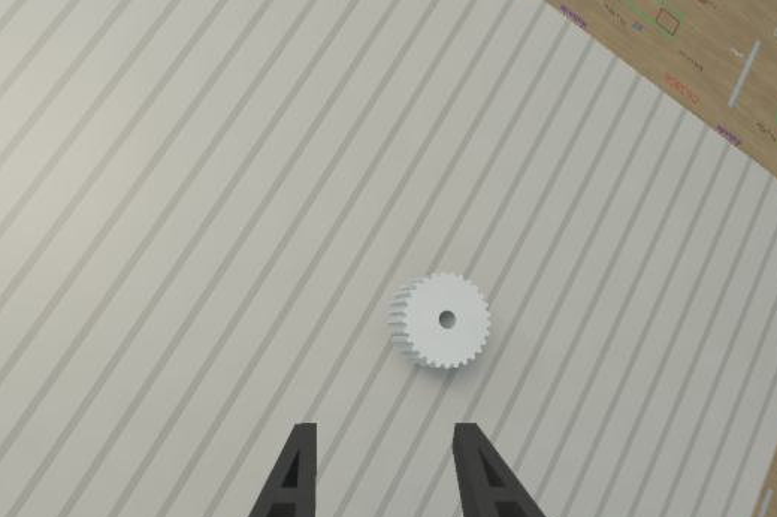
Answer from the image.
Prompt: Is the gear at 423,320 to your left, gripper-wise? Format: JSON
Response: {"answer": false}

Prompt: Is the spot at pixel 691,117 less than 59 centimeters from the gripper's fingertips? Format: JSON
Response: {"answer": true}

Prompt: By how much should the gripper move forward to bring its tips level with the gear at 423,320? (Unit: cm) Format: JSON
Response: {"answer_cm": 14.5}

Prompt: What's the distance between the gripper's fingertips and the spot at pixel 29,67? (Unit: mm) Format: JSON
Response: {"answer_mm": 237}

